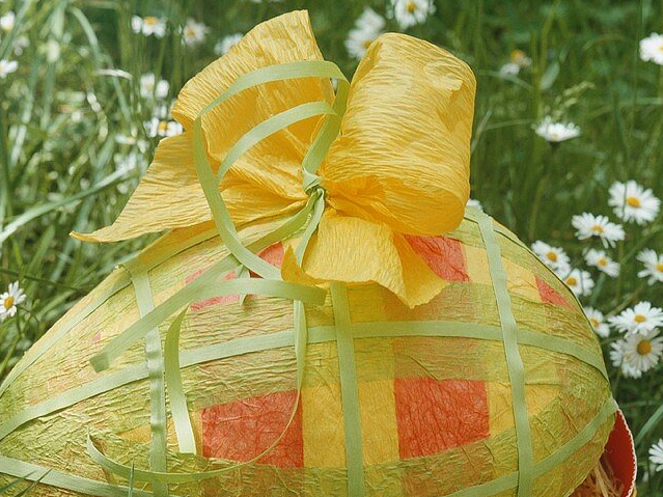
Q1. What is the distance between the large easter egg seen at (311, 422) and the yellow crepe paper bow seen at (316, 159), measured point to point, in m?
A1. 0.11 m

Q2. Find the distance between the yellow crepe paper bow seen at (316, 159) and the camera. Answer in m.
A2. 0.74 m

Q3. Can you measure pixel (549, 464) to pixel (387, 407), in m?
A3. 0.07 m

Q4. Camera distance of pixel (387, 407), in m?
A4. 0.72 m

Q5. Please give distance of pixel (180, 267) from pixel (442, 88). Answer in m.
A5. 0.13 m

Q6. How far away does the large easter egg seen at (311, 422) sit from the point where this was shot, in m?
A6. 0.72 m

